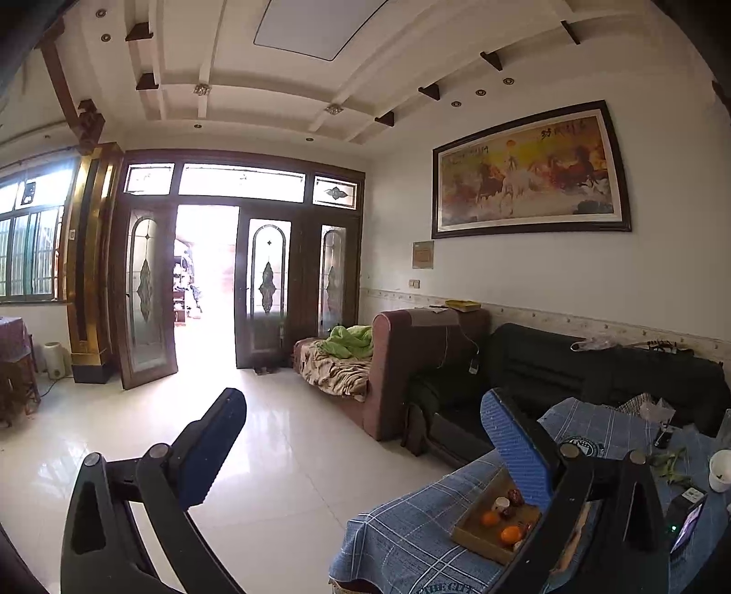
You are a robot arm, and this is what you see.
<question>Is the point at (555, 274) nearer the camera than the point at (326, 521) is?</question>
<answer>Nope</answer>
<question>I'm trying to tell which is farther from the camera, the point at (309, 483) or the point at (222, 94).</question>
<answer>The point at (222, 94)</answer>
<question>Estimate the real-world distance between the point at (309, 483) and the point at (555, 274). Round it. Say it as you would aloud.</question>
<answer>Two hundred nine centimetres</answer>
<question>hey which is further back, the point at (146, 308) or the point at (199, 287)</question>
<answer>The point at (199, 287)</answer>
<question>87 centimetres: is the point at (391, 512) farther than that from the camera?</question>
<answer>Nope</answer>
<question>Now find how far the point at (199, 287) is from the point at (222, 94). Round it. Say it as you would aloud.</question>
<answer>Two hundred twenty-nine centimetres</answer>
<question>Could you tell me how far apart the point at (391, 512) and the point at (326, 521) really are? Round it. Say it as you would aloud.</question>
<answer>Ninety-eight centimetres</answer>
